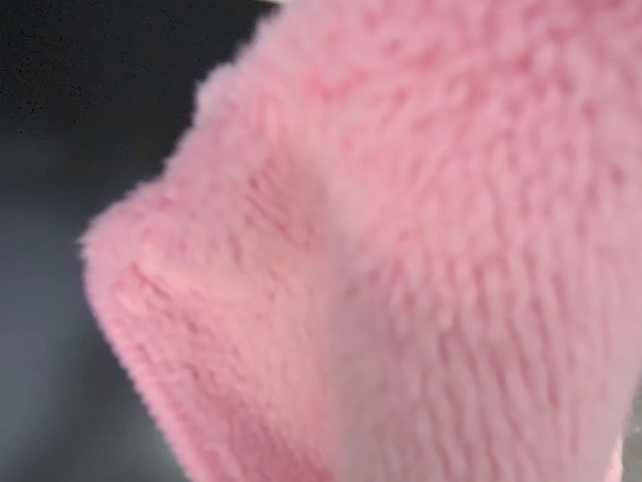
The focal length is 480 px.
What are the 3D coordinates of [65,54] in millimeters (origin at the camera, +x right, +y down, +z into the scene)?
(-45, -32, 111)

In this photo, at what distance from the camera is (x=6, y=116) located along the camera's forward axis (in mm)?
116

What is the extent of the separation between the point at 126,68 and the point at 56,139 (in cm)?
2.0

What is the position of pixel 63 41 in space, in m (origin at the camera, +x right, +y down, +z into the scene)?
(-0.045, -0.034, 0.111)

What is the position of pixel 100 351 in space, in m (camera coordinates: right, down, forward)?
(-0.047, 0.024, 0.123)

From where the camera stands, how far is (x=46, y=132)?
115mm

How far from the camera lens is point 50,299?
123mm

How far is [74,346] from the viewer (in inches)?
4.89

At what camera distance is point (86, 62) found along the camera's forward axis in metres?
0.11

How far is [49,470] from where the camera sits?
0.13 m

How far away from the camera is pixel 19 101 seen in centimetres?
11.5

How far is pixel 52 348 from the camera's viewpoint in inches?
4.94

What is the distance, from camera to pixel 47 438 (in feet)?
0.43

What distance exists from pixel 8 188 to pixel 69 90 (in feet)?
0.08
